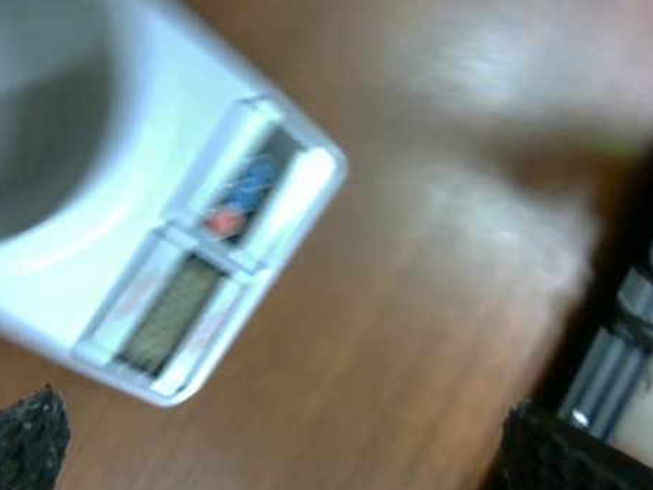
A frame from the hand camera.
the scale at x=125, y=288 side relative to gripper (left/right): left
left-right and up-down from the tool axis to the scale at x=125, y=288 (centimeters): left by 7.6, then down by 3.2
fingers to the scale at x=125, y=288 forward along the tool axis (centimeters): 11.3
